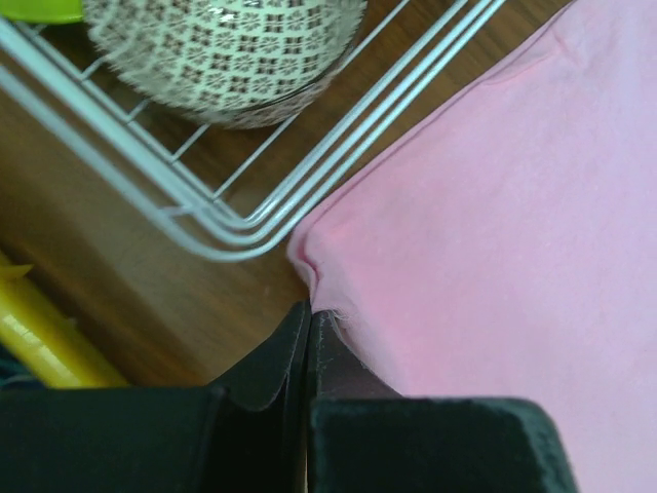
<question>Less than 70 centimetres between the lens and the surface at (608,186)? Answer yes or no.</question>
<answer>yes</answer>
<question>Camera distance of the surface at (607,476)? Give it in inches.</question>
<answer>about 11.2 inches</answer>
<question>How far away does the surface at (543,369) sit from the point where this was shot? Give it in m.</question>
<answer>about 0.275 metres</answer>
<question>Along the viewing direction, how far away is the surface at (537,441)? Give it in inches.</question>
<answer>about 1.2 inches</answer>
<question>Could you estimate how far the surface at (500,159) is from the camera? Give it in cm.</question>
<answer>about 27.1 centimetres</answer>
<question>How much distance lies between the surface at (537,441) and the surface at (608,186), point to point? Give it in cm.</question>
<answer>about 32.1 centimetres</answer>
